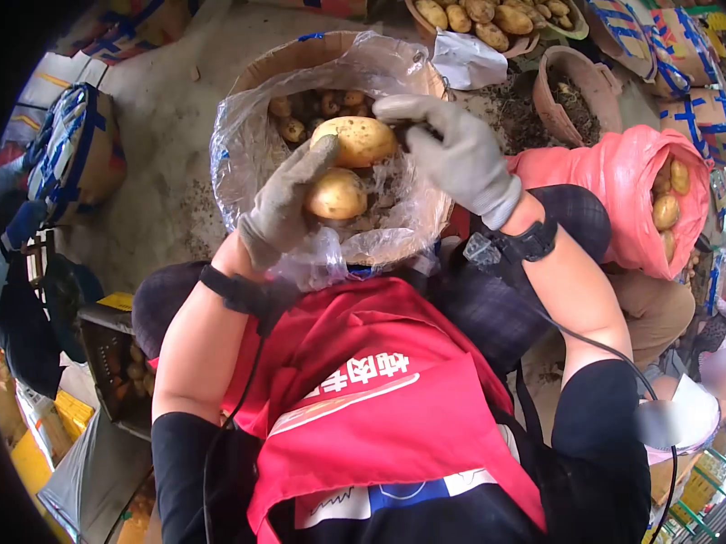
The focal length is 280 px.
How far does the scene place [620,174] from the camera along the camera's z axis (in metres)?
0.30

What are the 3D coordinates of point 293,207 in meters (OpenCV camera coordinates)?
(-0.066, -0.061, 0.254)

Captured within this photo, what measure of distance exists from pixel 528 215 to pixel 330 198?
0.611 ft

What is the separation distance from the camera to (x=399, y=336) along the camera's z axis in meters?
0.34

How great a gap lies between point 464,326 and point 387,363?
15.9 centimetres

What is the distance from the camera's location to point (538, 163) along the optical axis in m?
0.55

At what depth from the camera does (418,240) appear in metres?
0.46

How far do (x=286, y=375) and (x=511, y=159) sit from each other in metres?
0.71

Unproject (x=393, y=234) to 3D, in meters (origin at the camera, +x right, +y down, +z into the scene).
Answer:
(0.057, -0.070, 0.521)

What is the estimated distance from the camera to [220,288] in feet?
0.85

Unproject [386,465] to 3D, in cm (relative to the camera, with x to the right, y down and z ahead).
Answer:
(1.3, 14.6, 17.3)

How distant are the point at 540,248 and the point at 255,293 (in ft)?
0.96

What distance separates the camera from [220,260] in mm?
264

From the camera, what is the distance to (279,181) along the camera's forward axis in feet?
0.79

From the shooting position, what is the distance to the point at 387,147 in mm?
242

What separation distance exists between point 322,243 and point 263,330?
0.24 m

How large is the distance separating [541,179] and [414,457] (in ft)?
2.04

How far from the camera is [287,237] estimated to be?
27.2 centimetres
